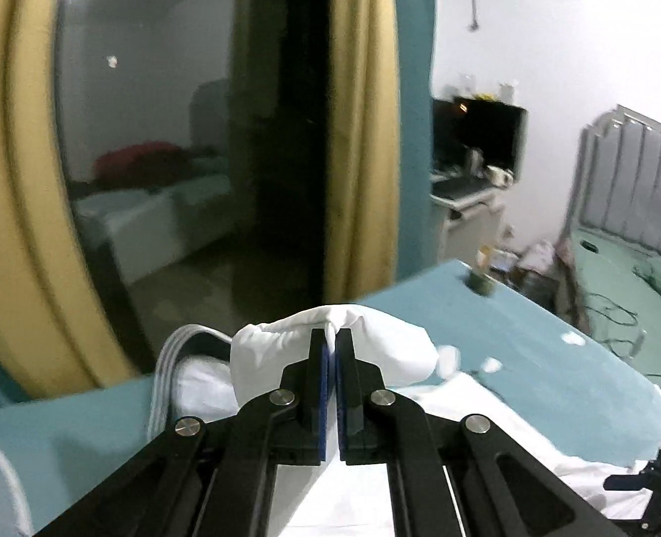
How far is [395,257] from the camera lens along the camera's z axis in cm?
95.2

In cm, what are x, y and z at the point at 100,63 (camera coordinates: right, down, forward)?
(-53.0, -46.4, 42.6)

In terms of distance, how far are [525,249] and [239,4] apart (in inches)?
78.46

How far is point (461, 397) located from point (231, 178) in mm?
880

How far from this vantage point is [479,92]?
1.417 m

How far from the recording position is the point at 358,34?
0.600 metres

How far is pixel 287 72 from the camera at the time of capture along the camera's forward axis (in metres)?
0.812

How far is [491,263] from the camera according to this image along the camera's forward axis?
1.751 m

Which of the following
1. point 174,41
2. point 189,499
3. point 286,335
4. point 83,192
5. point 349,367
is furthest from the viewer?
point 174,41

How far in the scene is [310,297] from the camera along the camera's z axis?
1143 mm

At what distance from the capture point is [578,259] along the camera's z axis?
4.007ft

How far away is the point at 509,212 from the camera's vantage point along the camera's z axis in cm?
163.6

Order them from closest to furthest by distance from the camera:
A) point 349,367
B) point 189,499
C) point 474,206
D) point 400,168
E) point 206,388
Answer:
point 189,499, point 349,367, point 206,388, point 400,168, point 474,206

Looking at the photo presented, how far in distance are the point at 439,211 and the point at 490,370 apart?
2.672 feet

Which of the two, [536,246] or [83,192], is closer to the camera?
[83,192]

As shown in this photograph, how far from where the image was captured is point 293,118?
87.0 centimetres

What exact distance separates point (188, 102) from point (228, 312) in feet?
2.420

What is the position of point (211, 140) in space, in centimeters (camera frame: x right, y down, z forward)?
(-36.2, -38.8, 82.3)

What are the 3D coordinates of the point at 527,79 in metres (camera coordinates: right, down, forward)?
(1.144, -1.073, 1.229)

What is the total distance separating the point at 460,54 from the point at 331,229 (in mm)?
1488

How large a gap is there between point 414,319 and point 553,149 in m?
1.626

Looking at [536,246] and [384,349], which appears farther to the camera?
[536,246]

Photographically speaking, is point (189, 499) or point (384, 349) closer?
point (189, 499)
